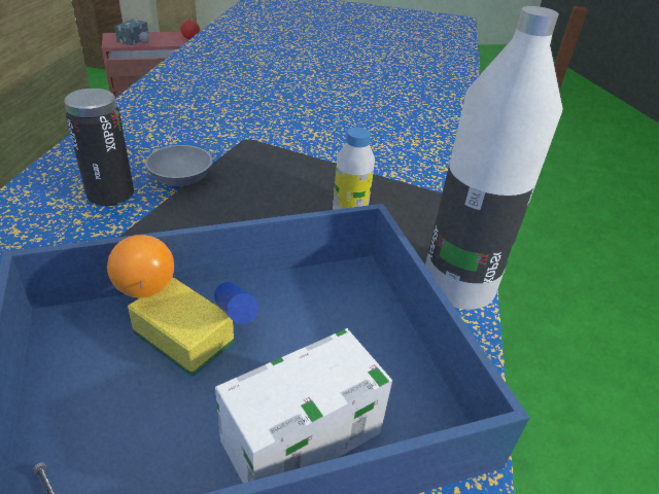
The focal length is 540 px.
The sponge at 182,326 is at a depth of 0.51 m.
In this image, the depth of the point at 218,434 is roughly 0.47 m.
Relative to the camera, the jar at 99,145 sits at a depth of 0.66 m.
Along the camera's viewing axis, the box at 303,408 is 0.40 m out.
The distance from the camera to the point at 300,381 comes out to 0.42 m.
Of the bowl at 179,165 and the point at 532,403, the shallower in depth is the bowl at 179,165.
